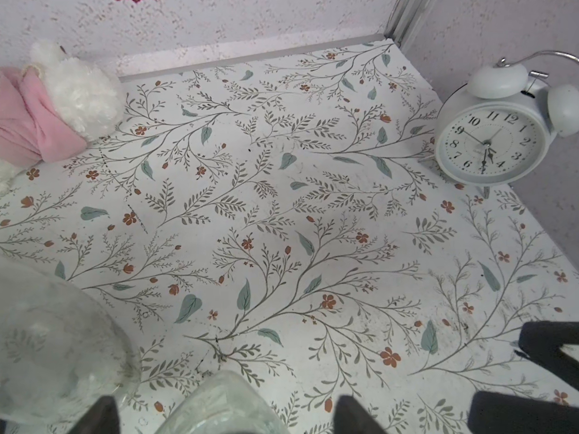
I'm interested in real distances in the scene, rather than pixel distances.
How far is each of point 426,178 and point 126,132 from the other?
1.345ft

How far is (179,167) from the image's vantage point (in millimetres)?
393

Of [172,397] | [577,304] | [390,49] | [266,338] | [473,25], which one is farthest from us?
[390,49]

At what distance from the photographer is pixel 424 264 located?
1.309ft

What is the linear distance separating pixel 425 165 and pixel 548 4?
224 millimetres

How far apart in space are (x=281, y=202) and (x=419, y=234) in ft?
0.56

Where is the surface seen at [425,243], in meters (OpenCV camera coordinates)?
(0.156, 0.031, 0.414)

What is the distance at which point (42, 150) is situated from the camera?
12.00 inches

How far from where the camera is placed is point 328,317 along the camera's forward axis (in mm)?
341

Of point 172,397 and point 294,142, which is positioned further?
point 294,142

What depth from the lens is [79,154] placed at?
0.37 m

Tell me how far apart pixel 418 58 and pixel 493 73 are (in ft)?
0.94

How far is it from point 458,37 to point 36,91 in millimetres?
607

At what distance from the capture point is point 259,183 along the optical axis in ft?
1.33

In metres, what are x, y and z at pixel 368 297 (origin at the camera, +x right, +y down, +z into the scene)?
(0.082, 0.083, 0.363)

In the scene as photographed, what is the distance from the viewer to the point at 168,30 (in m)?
0.48

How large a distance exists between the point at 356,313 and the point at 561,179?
0.34 m

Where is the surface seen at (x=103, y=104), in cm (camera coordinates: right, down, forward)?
(-20.7, -11.8, 32.3)

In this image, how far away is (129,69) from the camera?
47.3 cm

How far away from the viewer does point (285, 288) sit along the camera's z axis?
345mm

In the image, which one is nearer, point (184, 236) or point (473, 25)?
point (184, 236)

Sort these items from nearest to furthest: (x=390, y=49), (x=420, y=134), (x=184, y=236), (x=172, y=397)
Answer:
(x=172, y=397) → (x=184, y=236) → (x=420, y=134) → (x=390, y=49)
